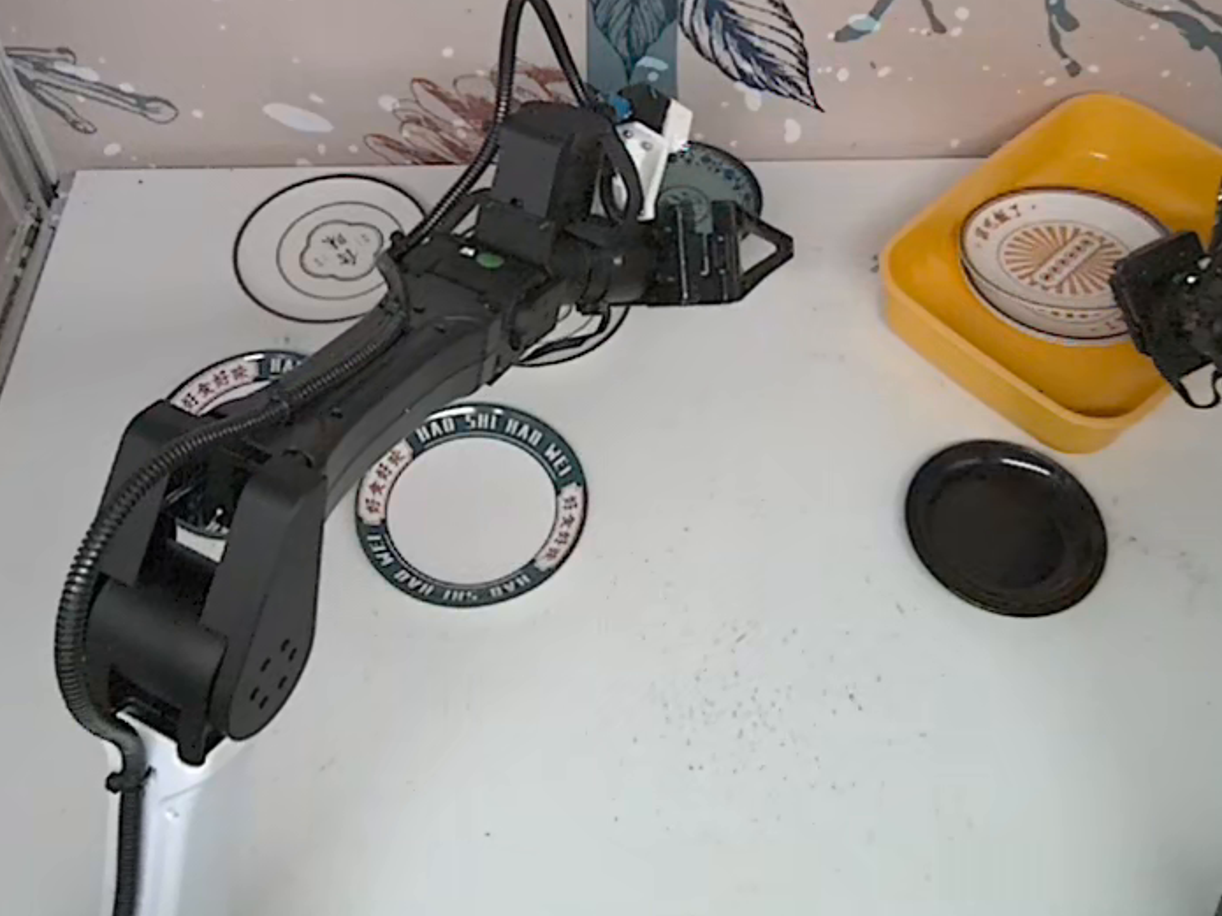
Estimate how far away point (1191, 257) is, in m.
0.964
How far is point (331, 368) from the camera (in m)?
0.616
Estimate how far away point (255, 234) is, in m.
1.174
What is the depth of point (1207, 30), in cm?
115.4
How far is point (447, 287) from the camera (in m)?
0.700
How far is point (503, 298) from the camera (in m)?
0.700
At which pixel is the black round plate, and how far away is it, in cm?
(996, 521), 96.8 cm
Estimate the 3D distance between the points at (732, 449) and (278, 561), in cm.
55.2
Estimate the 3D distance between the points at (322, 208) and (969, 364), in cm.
59.6
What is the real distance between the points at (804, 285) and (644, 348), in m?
0.166
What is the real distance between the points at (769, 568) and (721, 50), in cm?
48.1
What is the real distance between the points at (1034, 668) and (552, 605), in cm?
34.7
